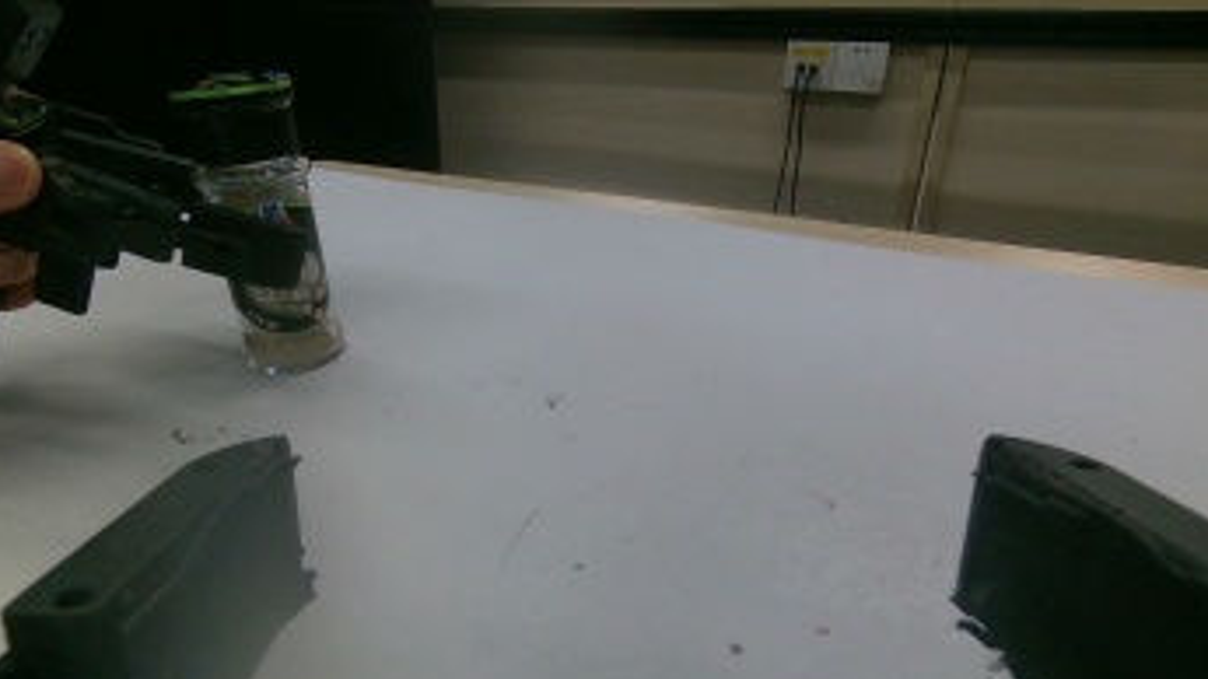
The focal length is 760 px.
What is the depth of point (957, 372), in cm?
28.7
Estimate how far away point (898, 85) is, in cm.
134.2
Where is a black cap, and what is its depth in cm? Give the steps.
Pixel: (232, 113)
Edges: (183, 124), (287, 112)
Size in pixels = sqrt((287 - 183)**2 + (124 - 112)**2) = 105 px
Actual size ~ 3.5 cm
Depth = focal length * actual size / size in pixels = 760 * 3.5 / 105 = 25.3 cm
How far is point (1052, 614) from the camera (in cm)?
8.0
